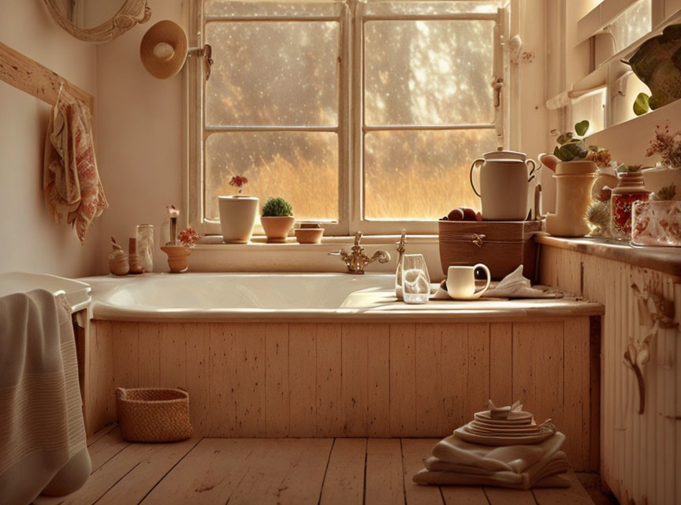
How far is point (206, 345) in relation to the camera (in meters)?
2.50

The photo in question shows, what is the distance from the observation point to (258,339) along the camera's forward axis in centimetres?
247

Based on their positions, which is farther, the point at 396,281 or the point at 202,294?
the point at 202,294

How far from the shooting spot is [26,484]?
1750mm

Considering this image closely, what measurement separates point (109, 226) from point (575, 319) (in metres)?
2.48

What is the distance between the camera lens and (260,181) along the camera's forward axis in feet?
12.8

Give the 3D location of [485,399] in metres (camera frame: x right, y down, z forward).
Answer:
(0.47, 0.48, 2.42)

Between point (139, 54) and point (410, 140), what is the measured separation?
4.85 feet

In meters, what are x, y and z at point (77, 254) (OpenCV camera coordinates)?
(-1.26, 0.01, 3.56)

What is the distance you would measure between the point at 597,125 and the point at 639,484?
190 centimetres

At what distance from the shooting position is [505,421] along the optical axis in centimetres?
205

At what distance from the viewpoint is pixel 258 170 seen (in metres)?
3.92

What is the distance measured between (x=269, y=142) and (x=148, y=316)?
1.62m

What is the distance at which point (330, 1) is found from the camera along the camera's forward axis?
3854mm

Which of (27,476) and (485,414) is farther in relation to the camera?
(485,414)

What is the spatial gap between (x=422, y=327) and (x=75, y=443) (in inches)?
43.6

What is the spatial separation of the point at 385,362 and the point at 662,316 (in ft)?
3.36

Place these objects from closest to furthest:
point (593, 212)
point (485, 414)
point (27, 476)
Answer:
point (27, 476) < point (485, 414) < point (593, 212)

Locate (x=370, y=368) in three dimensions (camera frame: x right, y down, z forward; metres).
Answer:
(0.10, 0.38, 2.44)

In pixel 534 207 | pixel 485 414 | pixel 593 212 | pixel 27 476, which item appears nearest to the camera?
pixel 27 476

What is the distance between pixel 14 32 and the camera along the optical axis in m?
2.89

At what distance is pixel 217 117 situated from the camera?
154 inches

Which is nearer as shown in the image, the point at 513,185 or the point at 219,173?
the point at 513,185
